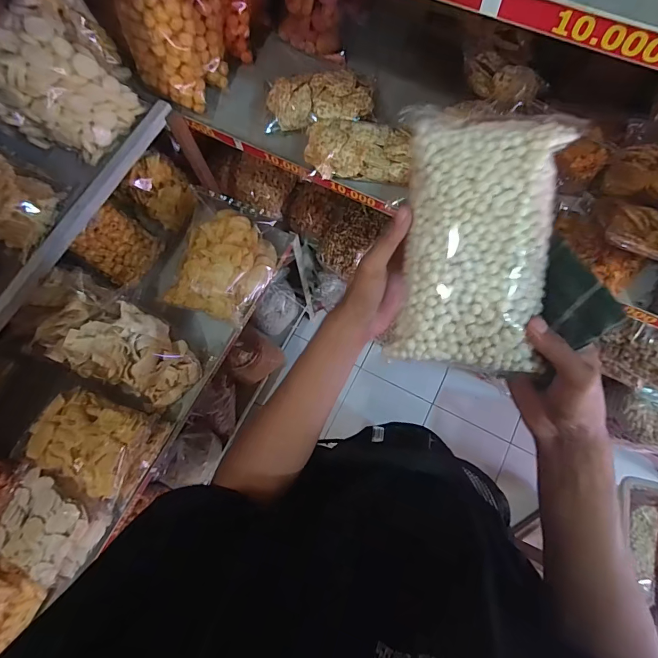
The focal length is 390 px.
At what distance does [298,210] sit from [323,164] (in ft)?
1.34

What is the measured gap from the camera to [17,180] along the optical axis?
64.9cm

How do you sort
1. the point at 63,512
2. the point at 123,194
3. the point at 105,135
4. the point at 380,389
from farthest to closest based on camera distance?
the point at 380,389, the point at 123,194, the point at 63,512, the point at 105,135

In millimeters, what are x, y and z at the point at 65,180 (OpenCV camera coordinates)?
(-469, -266, 712)

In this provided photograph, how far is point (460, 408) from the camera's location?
142.9 centimetres

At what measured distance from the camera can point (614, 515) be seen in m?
0.32

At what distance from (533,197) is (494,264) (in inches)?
2.19

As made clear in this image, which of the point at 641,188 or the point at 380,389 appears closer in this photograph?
the point at 641,188

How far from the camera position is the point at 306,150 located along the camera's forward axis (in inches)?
26.20

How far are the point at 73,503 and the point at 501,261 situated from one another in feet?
2.89

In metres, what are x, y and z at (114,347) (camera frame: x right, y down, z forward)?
(-0.407, 0.034, 0.766)

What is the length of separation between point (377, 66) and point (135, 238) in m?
0.66

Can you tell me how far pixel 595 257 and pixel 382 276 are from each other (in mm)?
433

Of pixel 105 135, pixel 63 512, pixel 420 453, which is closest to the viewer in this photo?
pixel 420 453

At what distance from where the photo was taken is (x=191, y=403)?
0.90 metres

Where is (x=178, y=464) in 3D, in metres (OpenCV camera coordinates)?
(-0.400, 0.360, 1.080)

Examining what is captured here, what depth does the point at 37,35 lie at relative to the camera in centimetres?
58.7

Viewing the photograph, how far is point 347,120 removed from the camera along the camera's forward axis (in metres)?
0.68

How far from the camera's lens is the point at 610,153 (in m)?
0.52

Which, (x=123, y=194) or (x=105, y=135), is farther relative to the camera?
(x=123, y=194)

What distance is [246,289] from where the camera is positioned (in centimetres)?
89.8

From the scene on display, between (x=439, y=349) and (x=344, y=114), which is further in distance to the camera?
(x=344, y=114)

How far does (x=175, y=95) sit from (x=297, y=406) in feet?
2.12
